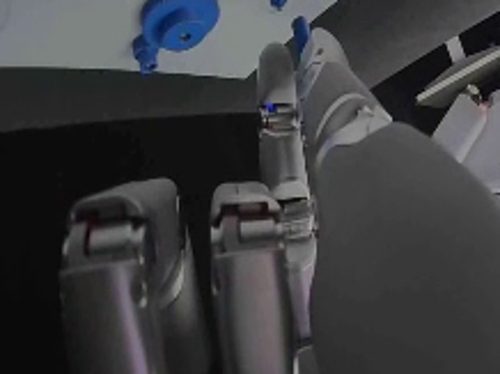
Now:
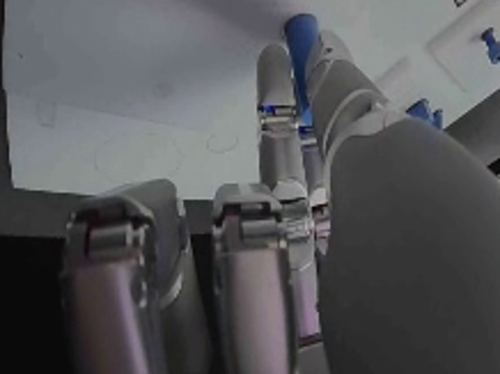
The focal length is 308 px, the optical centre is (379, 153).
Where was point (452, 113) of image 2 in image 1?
out of view
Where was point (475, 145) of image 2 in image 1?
[401, 23]
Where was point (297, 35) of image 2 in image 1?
out of view
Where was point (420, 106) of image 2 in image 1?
out of view
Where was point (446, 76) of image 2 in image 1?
out of view
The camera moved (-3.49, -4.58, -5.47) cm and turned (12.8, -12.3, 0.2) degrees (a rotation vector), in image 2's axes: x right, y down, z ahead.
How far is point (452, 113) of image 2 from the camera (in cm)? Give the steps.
Same point in image 1: out of view, so can't triangulate
Depth by eye ~ 34.6 cm
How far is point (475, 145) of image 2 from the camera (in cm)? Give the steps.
Same point in image 1: (401, 23)
Lens distortion: too large to triangulate
Depth by eye ~ 52.6 cm
